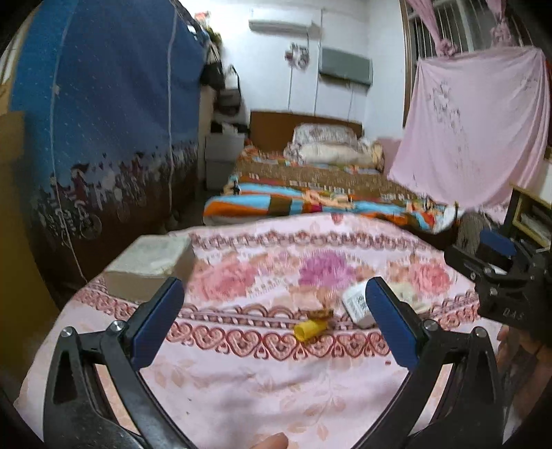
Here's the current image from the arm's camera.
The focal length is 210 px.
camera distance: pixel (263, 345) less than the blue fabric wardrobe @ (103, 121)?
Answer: yep
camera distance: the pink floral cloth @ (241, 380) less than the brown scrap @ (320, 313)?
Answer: yep
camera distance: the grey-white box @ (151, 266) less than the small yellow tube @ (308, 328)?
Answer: nope
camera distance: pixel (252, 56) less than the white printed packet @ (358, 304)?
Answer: nope
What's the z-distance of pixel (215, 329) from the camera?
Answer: approx. 6.6 inches
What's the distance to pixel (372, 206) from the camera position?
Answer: approx. 36.0 inches
